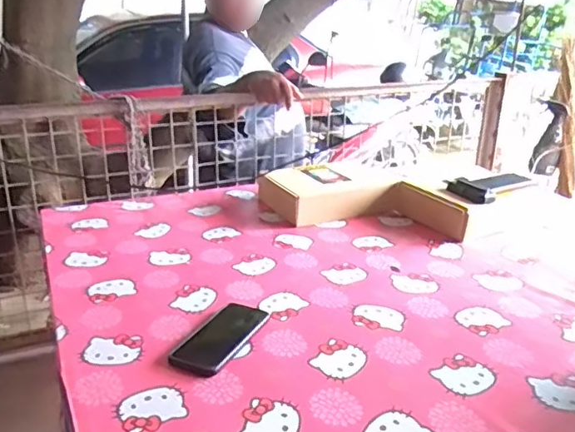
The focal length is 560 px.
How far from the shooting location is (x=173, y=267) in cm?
103.3

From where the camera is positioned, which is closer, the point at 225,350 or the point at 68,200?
the point at 225,350

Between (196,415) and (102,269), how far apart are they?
0.442 metres

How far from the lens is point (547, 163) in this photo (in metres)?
1.988

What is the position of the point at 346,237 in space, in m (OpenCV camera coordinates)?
(0.123, 0.045, 1.173)

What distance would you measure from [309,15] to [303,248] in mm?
1685

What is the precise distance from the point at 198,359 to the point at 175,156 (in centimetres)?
79.4

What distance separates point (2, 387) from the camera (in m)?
1.405

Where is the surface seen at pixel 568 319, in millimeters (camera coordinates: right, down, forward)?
(444, 163, 886)

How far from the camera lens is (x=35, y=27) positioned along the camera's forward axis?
2426 mm

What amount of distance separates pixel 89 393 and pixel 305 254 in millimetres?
512

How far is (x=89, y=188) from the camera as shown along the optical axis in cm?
137.7

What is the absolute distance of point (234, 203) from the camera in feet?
4.595

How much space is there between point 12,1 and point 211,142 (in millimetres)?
1565

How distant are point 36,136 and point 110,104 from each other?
182 mm

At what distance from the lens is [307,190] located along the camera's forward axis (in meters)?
1.242

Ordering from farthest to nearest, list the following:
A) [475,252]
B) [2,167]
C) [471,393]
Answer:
[2,167]
[475,252]
[471,393]

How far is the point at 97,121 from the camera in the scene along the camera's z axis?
1.334 meters

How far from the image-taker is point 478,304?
0.935m

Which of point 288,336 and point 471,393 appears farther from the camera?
point 288,336

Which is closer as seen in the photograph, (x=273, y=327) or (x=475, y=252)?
(x=273, y=327)

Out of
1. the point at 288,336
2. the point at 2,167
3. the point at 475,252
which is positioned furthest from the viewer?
the point at 2,167

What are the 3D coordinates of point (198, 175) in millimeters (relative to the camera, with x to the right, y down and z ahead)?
(-242, -111, 1529)
